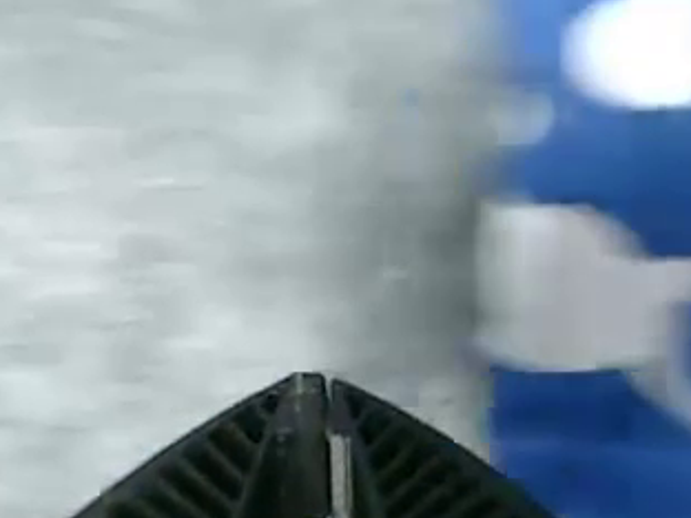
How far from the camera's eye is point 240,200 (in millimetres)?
121

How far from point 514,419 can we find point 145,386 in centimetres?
4.9

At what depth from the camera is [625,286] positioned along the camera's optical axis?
0.120 meters

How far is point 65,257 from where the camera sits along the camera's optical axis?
4.94 inches

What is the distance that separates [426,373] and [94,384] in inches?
1.72

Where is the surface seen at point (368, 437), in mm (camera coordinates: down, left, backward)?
(20, -3, -117)

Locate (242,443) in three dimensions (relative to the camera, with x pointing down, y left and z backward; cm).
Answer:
(2.1, 1.2, -11.4)

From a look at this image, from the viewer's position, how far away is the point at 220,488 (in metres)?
0.109

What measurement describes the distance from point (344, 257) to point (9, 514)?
0.063 m

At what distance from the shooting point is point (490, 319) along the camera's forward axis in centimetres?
12.8

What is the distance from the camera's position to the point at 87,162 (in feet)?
0.392

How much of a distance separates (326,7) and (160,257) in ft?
0.124

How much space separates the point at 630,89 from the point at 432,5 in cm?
2.4

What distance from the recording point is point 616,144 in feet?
0.374

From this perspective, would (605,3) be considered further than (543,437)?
No

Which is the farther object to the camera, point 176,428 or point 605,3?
point 176,428

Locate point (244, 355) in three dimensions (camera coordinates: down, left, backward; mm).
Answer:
(13, 13, -132)

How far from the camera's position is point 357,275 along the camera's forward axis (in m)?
0.126

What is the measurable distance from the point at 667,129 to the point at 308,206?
0.042m

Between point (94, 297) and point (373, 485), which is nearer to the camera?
point (373, 485)

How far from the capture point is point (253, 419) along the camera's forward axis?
119 millimetres
